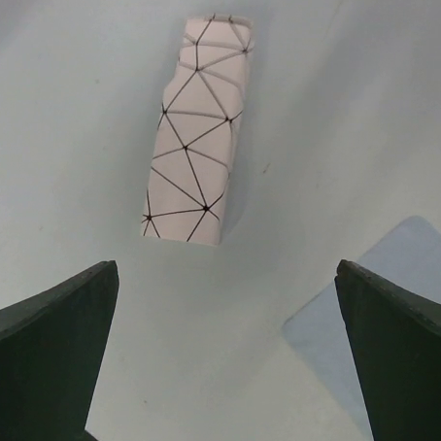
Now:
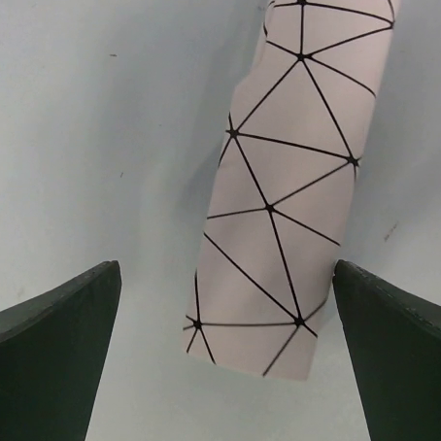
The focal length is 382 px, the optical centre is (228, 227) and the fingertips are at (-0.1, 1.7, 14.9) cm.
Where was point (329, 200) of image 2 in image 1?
[217, 141]
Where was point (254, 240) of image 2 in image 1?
[178, 166]
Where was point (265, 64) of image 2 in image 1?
[179, 75]
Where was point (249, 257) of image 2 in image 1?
[176, 176]
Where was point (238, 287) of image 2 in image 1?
[171, 192]
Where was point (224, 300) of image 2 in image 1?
[164, 201]
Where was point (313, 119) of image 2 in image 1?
[205, 101]
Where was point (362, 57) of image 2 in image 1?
[230, 68]
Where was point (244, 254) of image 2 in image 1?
[173, 174]
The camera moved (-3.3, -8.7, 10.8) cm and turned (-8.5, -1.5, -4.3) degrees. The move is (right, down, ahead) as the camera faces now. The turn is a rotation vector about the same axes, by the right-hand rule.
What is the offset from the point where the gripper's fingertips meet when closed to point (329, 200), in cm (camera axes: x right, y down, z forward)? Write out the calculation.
Match in image 1: (217, 141)
Lens distortion: small
With the camera's turn undone = (217, 141) rotated by (8.5, 1.5, 4.3) degrees = (236, 79)
Parallax in y = 79 - 200 = -121 px
Pixels from centre = 79 - 227 = -148 px
Depth = (focal length · move down - pixels from centre · move ahead) / parallax = (382 · (-8.7) - (-148) · 10.8) / (-121) = (-3323.4 - (-1598.4)) / (-121) = -1725 / (-121) = 14.3 cm
Right of the camera = (x - centre x) · depth / focal length = (329 - 228) · 14.3 / 382 = 3.8 cm
Down from the camera = (y - centre y) · depth / focal length = (200 - 227) · 14.3 / 382 = -1.0 cm
From the fingertips = (right, down, depth) - fingertips = (3.8, -1.0, 14.3) - (-0.1, 1.7, 14.9) = (3.9, -2.7, -0.6) cm
Would closing now pinch that exact spot? no
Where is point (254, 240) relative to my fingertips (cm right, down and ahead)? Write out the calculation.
Match in image 1: (178, 166)
Lens distortion: small
With the camera's turn undone = (178, 166) rotated by (8.5, 1.5, 4.3) degrees = (194, 103)
Parallax in y = 103 - 240 = -137 px
Pixels from centre = 103 - 227 = -124 px
Depth = (focal length · move down - pixels from centre · move ahead) / parallax = (382 · (-8.7) - (-124) · 10.8) / (-137) = (-3323.4 - (-1339.2)) / (-137) = -1984.2 / (-137) = 14.5 cm
Right of the camera = (x - centre x) · depth / focal length = (254 - 228) · 14.5 / 382 = 1.0 cm
Down from the camera = (y - centre y) · depth / focal length = (240 - 227) · 14.5 / 382 = 0.5 cm
From the fingertips = (right, down, depth) - fingertips = (1.0, 0.5, 14.5) - (-0.1, 1.7, 14.9) = (1.1, -1.2, -0.4) cm
Would closing now pinch that exact spot? maybe
